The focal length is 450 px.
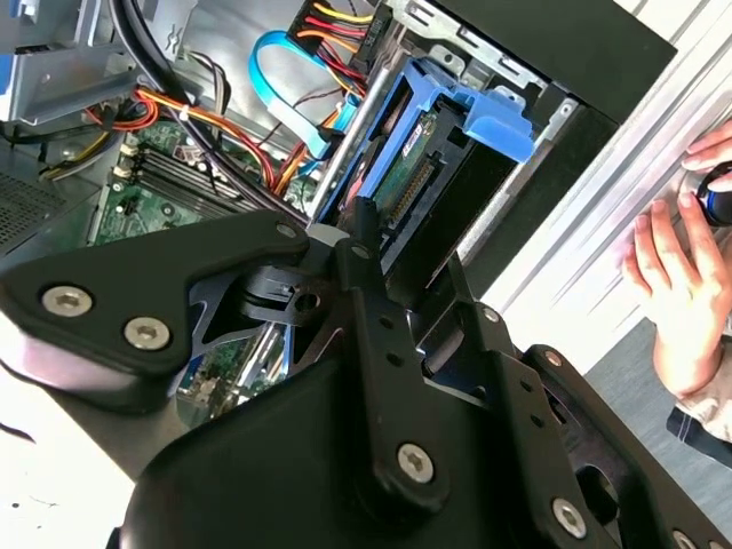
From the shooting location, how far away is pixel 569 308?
0.464 m

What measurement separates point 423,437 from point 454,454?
12 mm

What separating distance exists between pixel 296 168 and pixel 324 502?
0.280m

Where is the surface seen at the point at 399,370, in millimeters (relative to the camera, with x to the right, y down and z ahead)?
(6, 17, 81)

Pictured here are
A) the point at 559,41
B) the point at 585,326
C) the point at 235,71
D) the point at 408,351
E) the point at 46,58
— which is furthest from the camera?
the point at 585,326

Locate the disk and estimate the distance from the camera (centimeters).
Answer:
[458, 109], 12.9 centimeters

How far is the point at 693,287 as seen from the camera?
1.302 ft

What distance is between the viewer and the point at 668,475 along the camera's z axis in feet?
0.295

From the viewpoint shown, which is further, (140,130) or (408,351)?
(140,130)

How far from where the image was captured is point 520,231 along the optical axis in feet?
0.750

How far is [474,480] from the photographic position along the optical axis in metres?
0.074

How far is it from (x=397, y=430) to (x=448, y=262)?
81 mm

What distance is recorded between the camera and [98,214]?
0.399m

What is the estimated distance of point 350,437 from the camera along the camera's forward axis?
70mm

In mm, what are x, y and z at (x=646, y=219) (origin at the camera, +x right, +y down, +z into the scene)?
(256, -48, 407)

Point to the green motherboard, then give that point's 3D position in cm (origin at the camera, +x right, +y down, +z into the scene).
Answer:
(150, 184), at (-17.8, -7.2, 37.4)

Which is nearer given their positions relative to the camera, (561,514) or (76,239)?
(561,514)

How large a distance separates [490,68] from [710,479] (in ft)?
8.062

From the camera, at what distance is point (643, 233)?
1.327 ft
